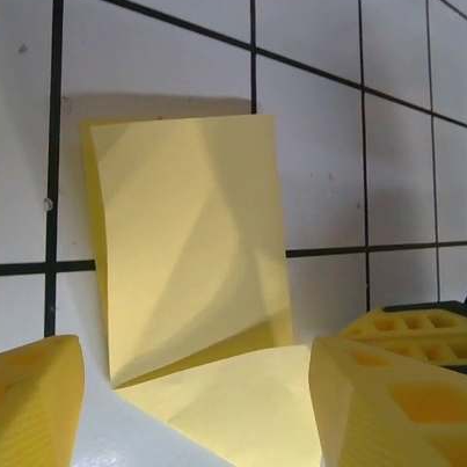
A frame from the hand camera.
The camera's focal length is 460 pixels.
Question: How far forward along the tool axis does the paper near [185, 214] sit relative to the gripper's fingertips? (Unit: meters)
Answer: 0.092 meters

